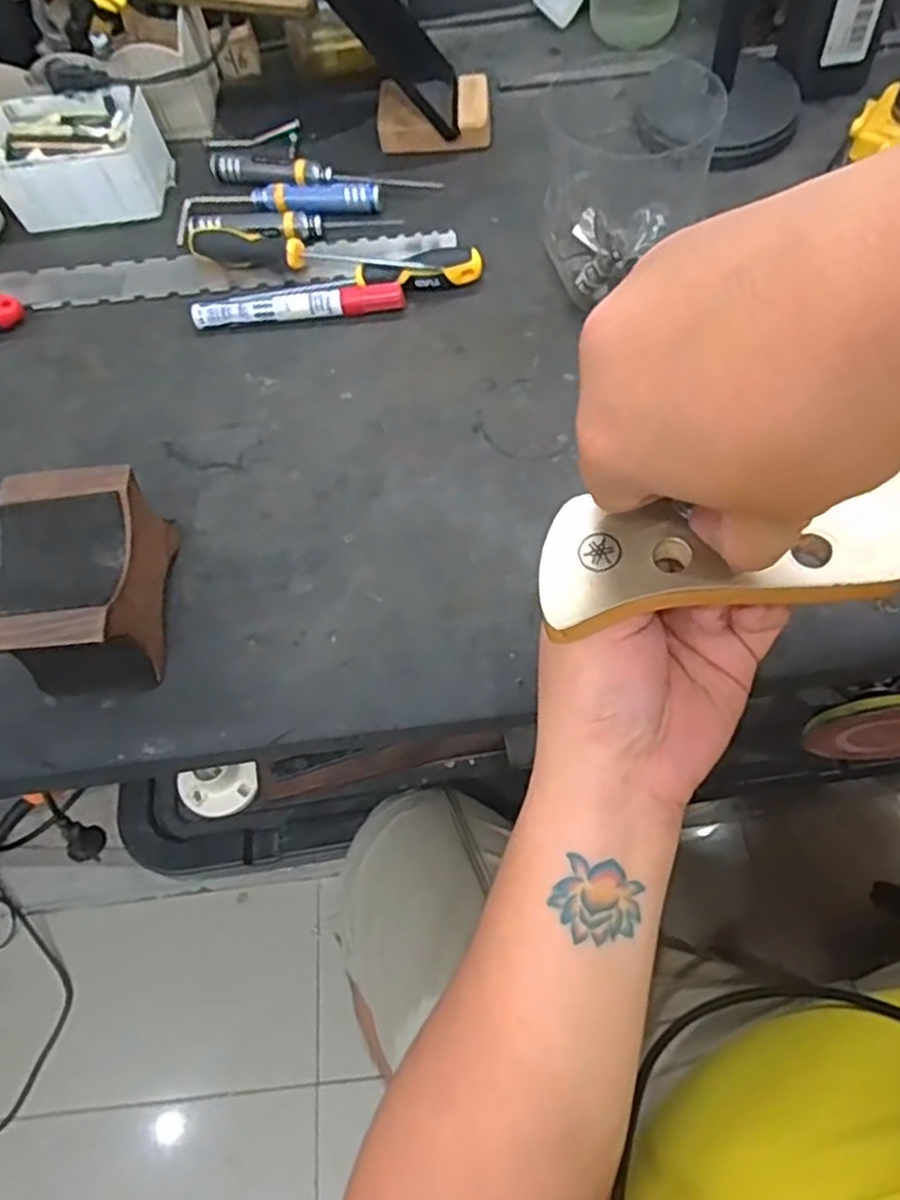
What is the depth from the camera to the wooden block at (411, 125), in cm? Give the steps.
Opposite edges: (376, 113), (491, 113)
Real span across the view ≈ 8.2 cm
Apparent span = 491 - 376 = 115 px
Focal length ≈ 750 px
Distance = focal length * real span / apparent span = 750 * 8.2 / 115 = 53.5 cm
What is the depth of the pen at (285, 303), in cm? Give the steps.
Opposite edges: (190, 315), (405, 296)
Real span across the view ≈ 13.6 cm
Apparent span = sqrt((405 - 190)^2 + (315 - 296)^2) = 216 px
Distance = focal length * real span / apparent span = 750 * 13.6 / 216 = 47.2 cm
